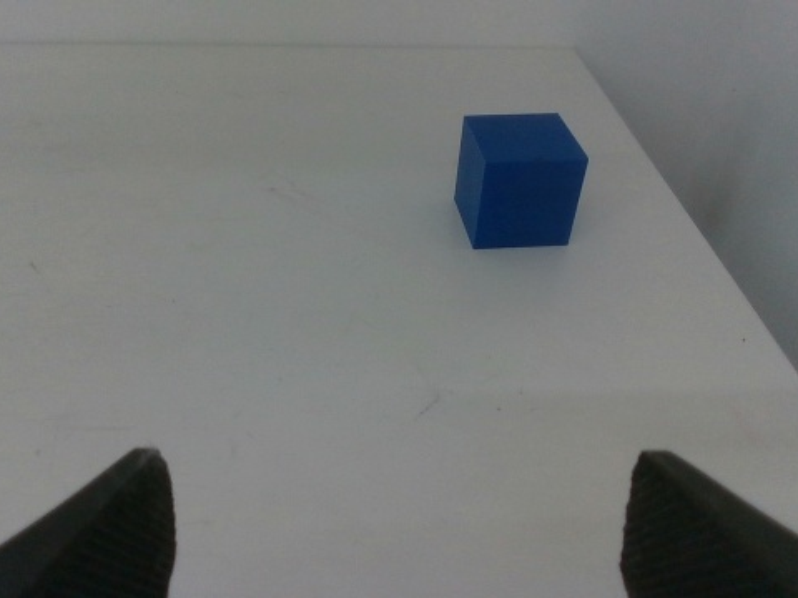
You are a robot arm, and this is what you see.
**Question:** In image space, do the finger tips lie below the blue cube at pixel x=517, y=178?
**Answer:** Yes.

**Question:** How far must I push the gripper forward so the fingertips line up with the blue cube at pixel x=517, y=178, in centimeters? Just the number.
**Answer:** 25.7

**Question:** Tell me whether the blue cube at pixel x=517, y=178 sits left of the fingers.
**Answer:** No.

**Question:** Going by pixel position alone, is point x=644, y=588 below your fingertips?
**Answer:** Yes.

